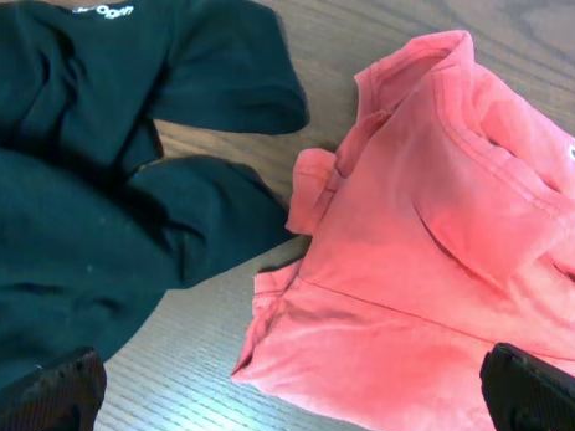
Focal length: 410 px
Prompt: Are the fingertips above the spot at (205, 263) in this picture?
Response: No.

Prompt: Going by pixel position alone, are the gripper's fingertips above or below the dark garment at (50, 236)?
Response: Below.

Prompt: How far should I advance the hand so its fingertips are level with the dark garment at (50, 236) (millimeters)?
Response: 154 millimeters.

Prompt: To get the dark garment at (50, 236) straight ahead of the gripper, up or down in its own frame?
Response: Down.

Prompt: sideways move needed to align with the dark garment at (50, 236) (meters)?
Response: Left by 0.16 meters.

